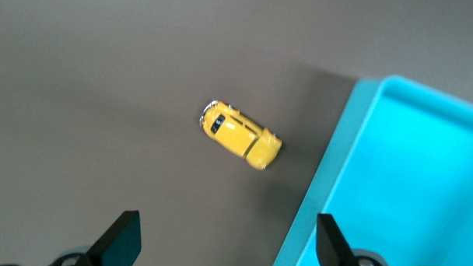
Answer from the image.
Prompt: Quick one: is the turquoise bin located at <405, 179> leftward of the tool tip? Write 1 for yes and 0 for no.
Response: 0

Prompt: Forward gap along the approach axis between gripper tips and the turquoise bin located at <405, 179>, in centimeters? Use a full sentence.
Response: The remaining forward travel before the fingers are even with the turquoise bin located at <405, 179> is 23.3 cm.

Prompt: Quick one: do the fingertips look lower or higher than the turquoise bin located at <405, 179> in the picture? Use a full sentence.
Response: The fingertips are lower in the picture.

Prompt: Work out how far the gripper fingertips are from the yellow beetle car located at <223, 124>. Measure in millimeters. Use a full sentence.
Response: The distance from the fingertips to the yellow beetle car located at <223, 124> is 209 mm.

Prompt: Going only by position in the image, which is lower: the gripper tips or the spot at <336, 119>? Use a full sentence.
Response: In the image, the gripper tips appear lower than the spot at <336, 119>.

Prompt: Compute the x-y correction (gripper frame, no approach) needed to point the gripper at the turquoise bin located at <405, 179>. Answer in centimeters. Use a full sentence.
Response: The sideways and vertical offset from the gripper's axis to the turquoise bin located at <405, 179> is 22.3 cm right and 6.2 cm down.

